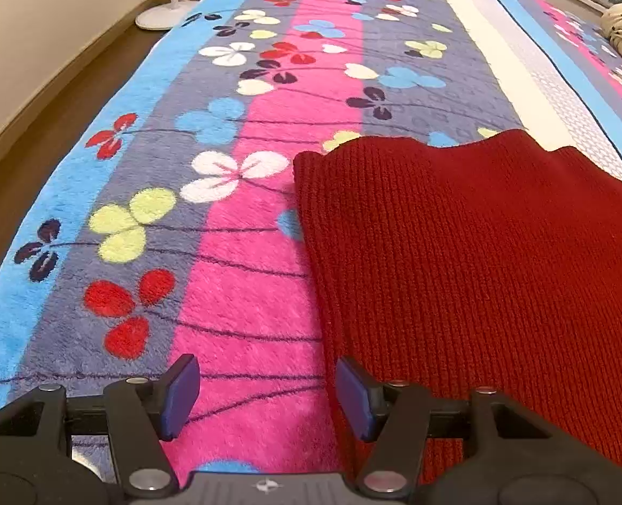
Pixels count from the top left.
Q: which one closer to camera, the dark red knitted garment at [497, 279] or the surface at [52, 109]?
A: dark red knitted garment at [497, 279]
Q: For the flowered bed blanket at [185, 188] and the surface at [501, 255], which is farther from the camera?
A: flowered bed blanket at [185, 188]
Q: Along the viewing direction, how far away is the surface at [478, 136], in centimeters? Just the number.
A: 38.6
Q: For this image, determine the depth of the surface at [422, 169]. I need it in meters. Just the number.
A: 0.274
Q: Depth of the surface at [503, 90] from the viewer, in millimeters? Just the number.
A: 473
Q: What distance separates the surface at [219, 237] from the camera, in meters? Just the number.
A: 0.260
